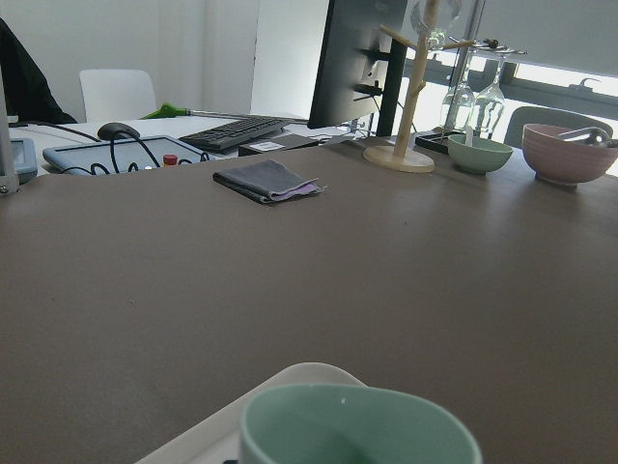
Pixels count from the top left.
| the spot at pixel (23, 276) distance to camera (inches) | 15.5 |
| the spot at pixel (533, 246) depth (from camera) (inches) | 24.2 |
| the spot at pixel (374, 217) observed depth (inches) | 25.0 |
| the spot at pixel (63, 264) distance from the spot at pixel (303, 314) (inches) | 9.1 |
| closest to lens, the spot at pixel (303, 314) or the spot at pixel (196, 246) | spot at pixel (303, 314) |
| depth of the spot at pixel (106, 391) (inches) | 11.5 |
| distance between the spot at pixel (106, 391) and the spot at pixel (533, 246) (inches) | 21.7 |
